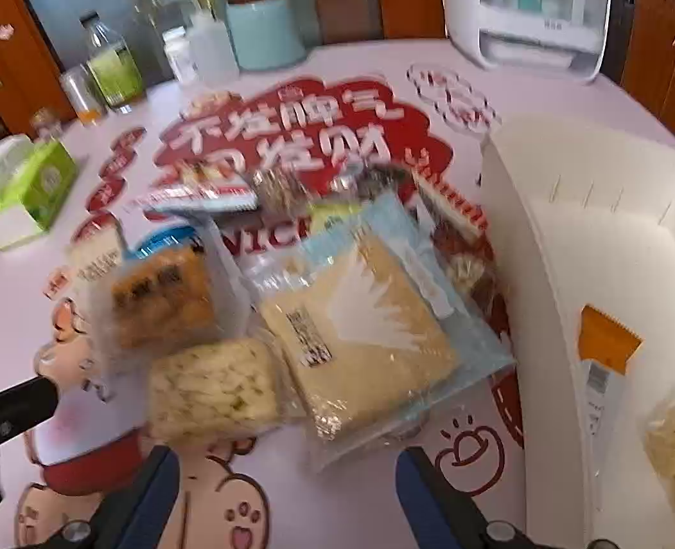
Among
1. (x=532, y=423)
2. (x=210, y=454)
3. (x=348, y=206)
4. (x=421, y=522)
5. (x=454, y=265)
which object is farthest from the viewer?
(x=348, y=206)

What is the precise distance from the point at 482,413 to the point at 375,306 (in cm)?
9.3

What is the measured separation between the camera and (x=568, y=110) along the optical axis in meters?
0.460

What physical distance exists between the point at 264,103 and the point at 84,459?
46.6 centimetres

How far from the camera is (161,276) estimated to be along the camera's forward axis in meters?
0.248

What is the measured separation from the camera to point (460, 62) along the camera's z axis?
55.5 centimetres

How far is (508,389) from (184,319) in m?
0.213

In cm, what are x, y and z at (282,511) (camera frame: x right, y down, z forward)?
(-2.9, 13.2, 19.0)

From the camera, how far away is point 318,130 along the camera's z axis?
0.429m

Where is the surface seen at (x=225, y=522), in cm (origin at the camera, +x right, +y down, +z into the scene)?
(-6.3, 14.1, 18.6)

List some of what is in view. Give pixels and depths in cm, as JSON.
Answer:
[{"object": "blue wrapper", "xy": [362, 330], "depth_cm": 22.5}, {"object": "green tissue box", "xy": [29, 188], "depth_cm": 35.0}, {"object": "orange packet", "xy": [607, 337], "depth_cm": 22.5}, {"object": "orange snack pack", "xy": [158, 297], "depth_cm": 24.1}, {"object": "white bin", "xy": [542, 304], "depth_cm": 18.6}, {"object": "pale puffed-cake pack", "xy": [215, 394], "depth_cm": 20.9}]

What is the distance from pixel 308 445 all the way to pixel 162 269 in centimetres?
15.3

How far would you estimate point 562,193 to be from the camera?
319 mm

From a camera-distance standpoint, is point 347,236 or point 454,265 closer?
point 454,265

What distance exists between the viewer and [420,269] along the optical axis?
23.5cm

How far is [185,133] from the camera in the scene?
468 millimetres

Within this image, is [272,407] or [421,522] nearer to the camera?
[421,522]

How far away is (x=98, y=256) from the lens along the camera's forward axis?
1.046 feet
